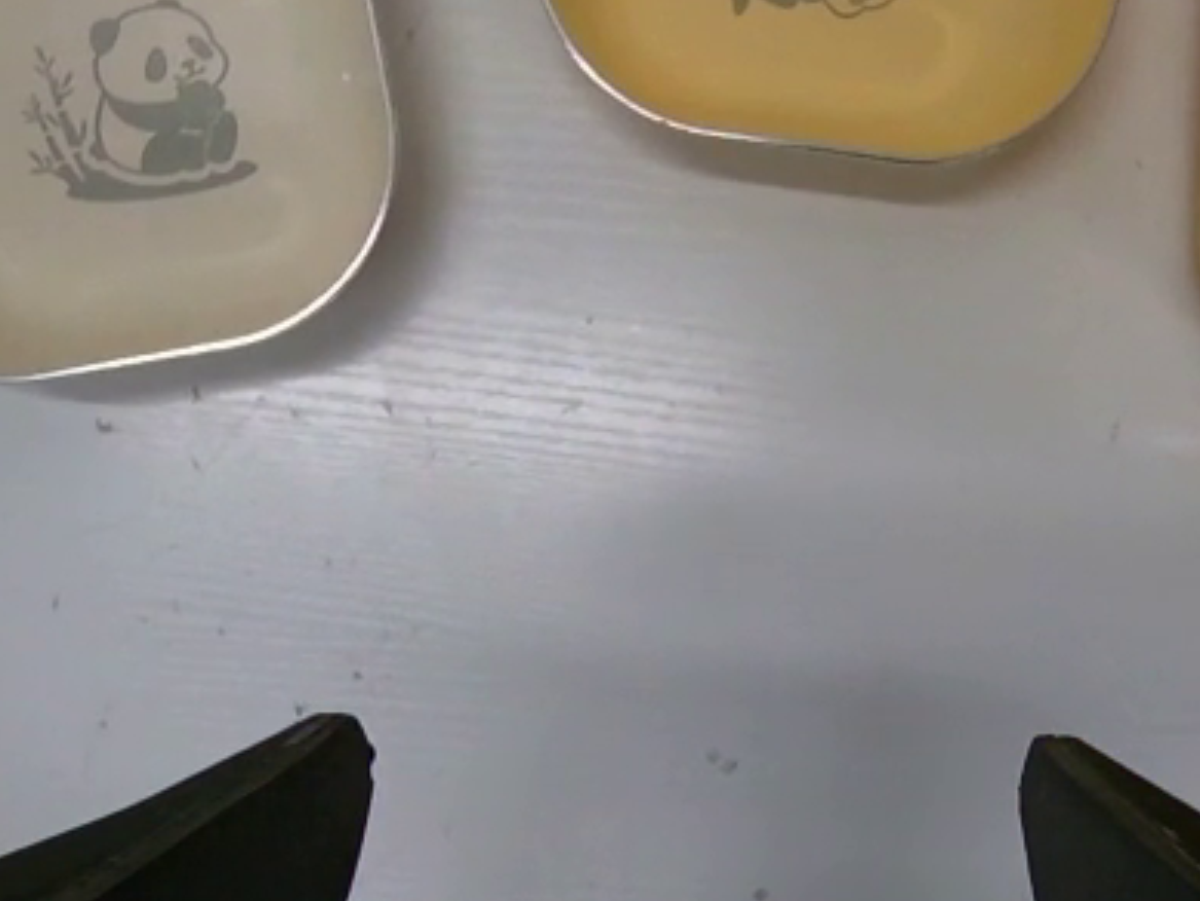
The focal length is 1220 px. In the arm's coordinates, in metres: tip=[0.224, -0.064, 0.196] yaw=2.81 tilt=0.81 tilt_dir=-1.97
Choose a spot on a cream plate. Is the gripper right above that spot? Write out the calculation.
Cream plate: pixel (75, 94)
Spot straight below the gripper: (670, 624)
Error right in the picture ~ -0.153 m
Error up in the picture ~ 0.139 m
Picture right, in the arm's axes = (cos(yaw), sin(yaw)) = (cos(2.81), sin(2.81)) = (-0.946, 0.326)
Picture up, in the arm's axes = (-sin(yaw), cos(yaw)) = (-0.326, -0.946)
Move = error right * picture right + error up * picture up = -0.153 * (-0.946, 0.326) + 0.139 * (-0.326, -0.946) = (0.099, -0.181) m
New position = tip + move = (0.224, -0.064) + (0.099, -0.181) = (0.323, -0.245) m
Length of the move = sqrt(0.099**2 + (-0.181)**2) = 0.206 m
Lined up (within 0.02 m)? 0.206 >= 0.02, so no
